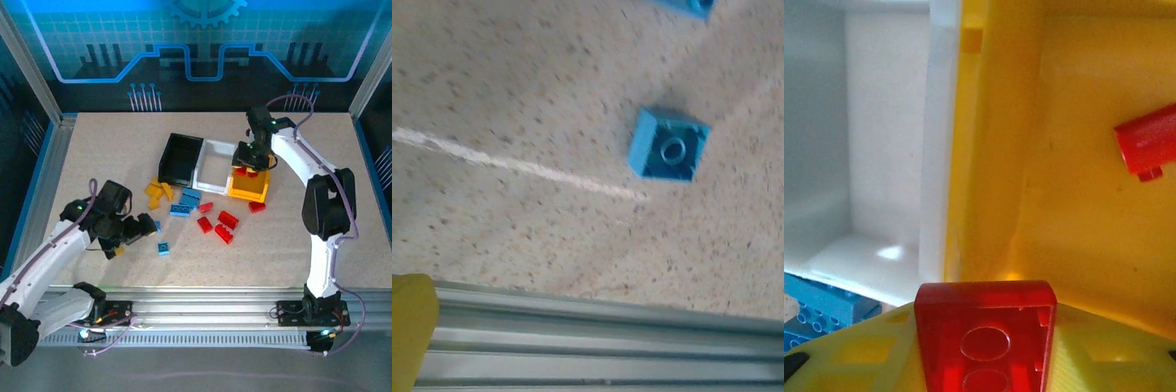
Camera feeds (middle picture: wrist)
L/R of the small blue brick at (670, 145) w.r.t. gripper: right
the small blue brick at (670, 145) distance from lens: 18.8cm
